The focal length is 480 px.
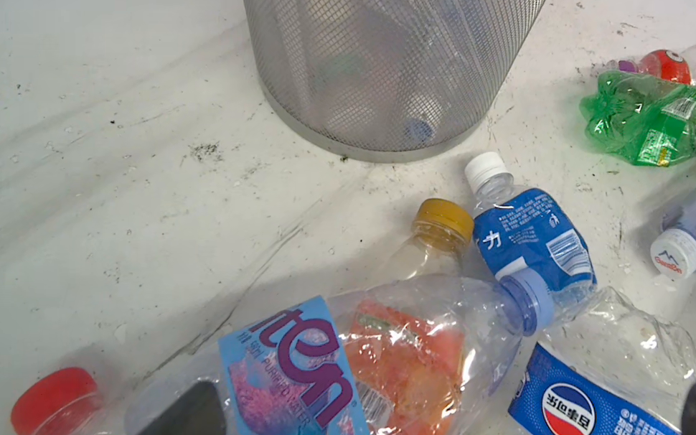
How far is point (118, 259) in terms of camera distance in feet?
1.141

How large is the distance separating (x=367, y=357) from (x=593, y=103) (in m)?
0.278

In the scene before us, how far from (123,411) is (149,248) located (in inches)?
3.49

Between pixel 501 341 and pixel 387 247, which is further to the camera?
pixel 387 247

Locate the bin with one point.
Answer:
(378,11)

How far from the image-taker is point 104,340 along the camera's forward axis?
1.070 ft

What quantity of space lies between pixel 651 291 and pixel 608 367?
0.521 ft

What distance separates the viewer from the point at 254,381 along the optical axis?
0.226 m

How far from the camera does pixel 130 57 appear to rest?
1.391ft

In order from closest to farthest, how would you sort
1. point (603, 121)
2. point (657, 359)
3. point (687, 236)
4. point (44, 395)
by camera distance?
point (657, 359), point (44, 395), point (687, 236), point (603, 121)

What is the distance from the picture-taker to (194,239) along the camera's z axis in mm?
354

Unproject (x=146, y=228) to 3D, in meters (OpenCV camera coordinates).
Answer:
(-0.125, 0.003, 0.357)

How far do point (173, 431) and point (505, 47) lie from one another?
283mm

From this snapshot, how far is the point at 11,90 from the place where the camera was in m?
0.404

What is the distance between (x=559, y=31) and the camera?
0.475 meters

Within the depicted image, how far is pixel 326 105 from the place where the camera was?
13.71 inches

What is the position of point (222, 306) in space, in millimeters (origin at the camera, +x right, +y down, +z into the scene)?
(-72, 48, 335)

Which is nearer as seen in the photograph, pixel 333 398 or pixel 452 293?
pixel 333 398
